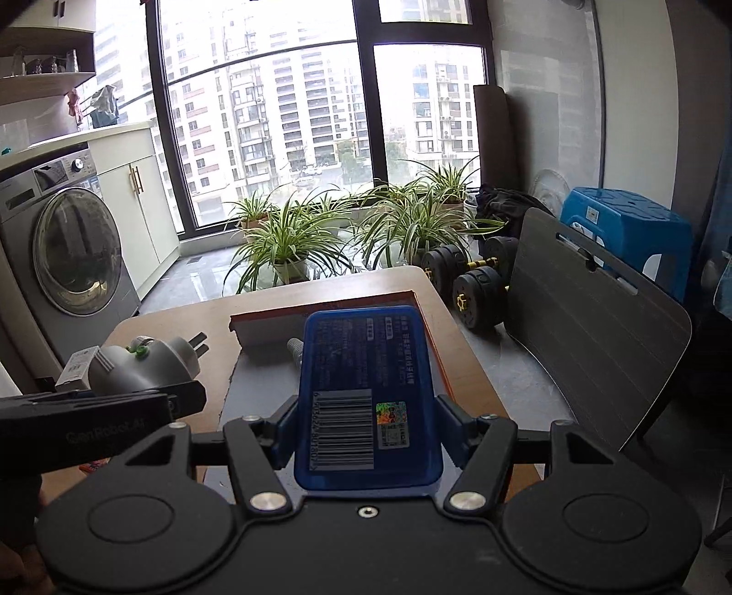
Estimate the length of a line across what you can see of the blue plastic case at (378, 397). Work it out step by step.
Physical size ≈ 5.1 cm
Edge pixels: (298, 403), (433, 394)
Apparent size = √((433 − 298)² + (403 − 394)²) = 135 px
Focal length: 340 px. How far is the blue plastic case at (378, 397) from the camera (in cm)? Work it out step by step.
Depth = focal length × physical size / apparent size = 340 × 5.1 / 135 = 12.8 cm
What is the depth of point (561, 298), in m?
0.716
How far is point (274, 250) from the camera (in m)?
1.221
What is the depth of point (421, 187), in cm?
160.8
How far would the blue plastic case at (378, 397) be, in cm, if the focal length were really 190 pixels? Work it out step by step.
Depth = focal length × physical size / apparent size = 190 × 5.1 / 135 = 7.2 cm
